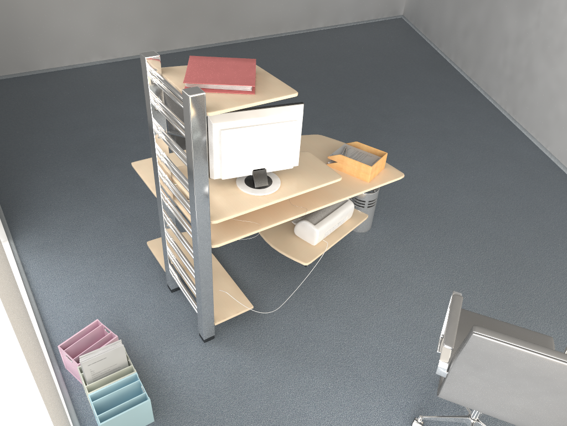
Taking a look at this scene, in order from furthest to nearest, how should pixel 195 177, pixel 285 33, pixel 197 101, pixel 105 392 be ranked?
pixel 285 33
pixel 105 392
pixel 195 177
pixel 197 101

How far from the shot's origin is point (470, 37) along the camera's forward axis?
6493 mm

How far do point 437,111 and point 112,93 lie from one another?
373 centimetres

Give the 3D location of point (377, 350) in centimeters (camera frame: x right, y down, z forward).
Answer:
(57, 82, 295)

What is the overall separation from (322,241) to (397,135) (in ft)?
7.59

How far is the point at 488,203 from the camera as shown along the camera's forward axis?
4263 millimetres

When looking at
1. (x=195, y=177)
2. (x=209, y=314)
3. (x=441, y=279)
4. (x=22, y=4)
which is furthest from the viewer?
(x=22, y=4)

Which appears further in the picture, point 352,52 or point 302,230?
point 352,52

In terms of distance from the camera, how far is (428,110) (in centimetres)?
571

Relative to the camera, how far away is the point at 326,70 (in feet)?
21.3

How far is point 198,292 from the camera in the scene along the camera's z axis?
106 inches

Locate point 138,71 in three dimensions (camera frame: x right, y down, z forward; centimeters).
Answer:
(-181, -176, 610)

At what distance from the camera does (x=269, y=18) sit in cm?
727

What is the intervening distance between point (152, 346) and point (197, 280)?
1.87 ft

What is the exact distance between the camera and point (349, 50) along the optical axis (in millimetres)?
7171

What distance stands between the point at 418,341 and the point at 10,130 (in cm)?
421

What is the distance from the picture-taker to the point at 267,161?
265cm

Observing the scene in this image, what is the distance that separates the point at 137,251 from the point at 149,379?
3.53 ft

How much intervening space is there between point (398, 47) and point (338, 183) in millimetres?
5134

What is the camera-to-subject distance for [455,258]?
3.66m

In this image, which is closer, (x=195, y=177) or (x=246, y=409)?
(x=195, y=177)

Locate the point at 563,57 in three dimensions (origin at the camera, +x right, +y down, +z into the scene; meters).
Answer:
(2.73, -1.51, 4.78)
